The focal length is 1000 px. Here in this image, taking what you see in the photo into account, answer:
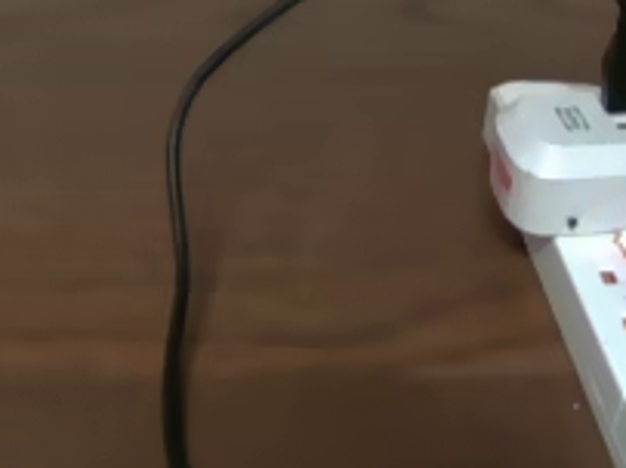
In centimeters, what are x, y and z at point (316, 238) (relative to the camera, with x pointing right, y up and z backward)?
(0.1, -0.1, -38.5)

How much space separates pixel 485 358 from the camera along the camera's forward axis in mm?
339

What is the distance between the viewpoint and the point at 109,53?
49.0 cm

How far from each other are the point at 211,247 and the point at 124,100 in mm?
114

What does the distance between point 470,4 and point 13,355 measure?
32.7cm

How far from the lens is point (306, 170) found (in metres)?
0.417

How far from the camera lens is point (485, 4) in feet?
1.795

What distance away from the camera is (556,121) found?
0.343 meters

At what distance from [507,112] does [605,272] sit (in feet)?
0.218

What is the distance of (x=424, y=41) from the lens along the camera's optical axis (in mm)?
512

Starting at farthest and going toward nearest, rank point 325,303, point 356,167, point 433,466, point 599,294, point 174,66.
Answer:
point 174,66, point 356,167, point 325,303, point 599,294, point 433,466

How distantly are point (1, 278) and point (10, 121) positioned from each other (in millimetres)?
105

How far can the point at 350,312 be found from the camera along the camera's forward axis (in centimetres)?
35.4

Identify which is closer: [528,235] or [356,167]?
[528,235]

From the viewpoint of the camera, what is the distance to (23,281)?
0.360 metres

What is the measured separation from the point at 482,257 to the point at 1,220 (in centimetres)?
18.4

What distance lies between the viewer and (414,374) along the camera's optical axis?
1.093 feet

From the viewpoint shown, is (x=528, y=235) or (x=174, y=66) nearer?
(x=528, y=235)

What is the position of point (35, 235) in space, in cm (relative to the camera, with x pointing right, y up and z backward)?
(-10.4, 0.0, -38.0)

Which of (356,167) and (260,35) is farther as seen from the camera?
(260,35)

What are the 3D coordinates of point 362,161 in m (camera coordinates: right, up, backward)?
(0.021, 0.031, -0.425)

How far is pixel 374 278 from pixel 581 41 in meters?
0.224

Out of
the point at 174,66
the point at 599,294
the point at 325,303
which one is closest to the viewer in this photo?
the point at 599,294
